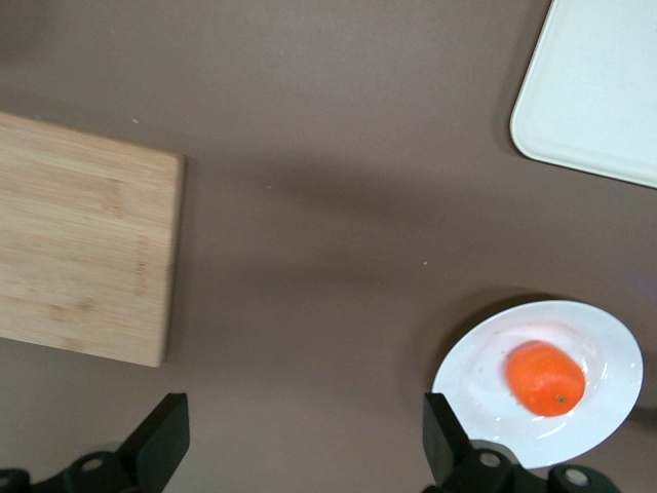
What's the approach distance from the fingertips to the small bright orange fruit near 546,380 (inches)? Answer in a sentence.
Moving straight along its axis, the tool tip reaches the level of the small bright orange fruit near 546,380 after 8 in.
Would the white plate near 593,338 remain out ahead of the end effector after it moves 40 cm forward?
No.
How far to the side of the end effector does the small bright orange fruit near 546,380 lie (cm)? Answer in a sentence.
The lateral offset of the small bright orange fruit near 546,380 from the gripper fingertips is 21 cm to the right.
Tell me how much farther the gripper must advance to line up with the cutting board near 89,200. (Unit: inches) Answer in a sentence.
Along where the gripper points, the separation between its tips and the cutting board near 89,200 is 9 in.
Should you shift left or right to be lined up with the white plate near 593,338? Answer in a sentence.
The lateral correction needed for the white plate near 593,338 is to the right.
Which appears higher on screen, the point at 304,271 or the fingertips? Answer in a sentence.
In the image, the point at 304,271 appears higher than the fingertips.
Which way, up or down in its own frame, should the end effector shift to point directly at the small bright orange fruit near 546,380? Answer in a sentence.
For pointing at the small bright orange fruit near 546,380, the required vertical shift in gripper coordinates is down.
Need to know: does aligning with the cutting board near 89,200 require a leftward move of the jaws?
Yes.
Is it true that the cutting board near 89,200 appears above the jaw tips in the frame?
Yes.
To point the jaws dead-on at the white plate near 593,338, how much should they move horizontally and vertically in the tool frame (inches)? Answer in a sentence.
To line the gripper up with the white plate near 593,338 in its own frame, it should move 11 in to the right and 2 in down.
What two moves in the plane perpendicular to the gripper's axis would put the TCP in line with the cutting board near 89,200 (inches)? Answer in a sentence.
In the end effector's frame, pointing the fingers straight at the cutting board near 89,200 calls for a shift of 9 in to the left and 4 in up.
